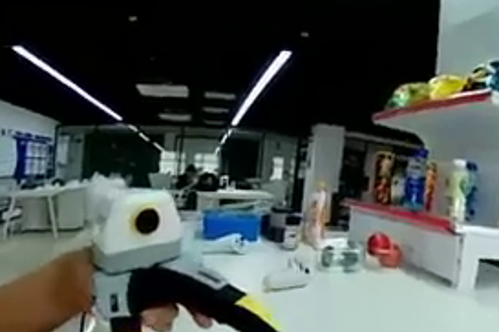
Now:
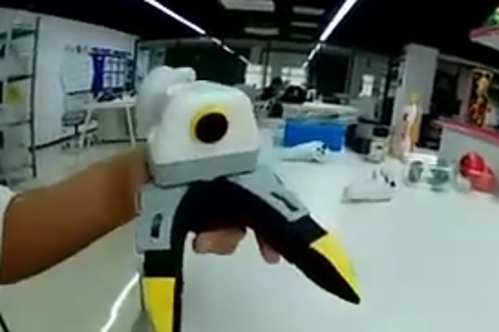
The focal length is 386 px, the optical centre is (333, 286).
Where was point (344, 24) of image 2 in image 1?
[254, 108]
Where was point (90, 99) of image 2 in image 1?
[14, 185]
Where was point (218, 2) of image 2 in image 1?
[135, 89]
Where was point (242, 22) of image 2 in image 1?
[157, 109]
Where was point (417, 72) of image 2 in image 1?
[325, 153]
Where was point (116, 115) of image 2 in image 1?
[38, 204]
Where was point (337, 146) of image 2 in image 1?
[253, 237]
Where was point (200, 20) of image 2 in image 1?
[117, 107]
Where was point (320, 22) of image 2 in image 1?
[231, 107]
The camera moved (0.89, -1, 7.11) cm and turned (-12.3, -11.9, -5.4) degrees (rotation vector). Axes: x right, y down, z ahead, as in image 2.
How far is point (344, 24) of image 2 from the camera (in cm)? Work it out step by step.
In image 1: (254, 108)
Lens distortion: too large to triangulate
Estimated depth ≈ 549.8 cm
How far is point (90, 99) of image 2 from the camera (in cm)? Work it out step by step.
In image 1: (14, 185)
Lens distortion: too large to triangulate
Estimated depth ≈ 506.7 cm
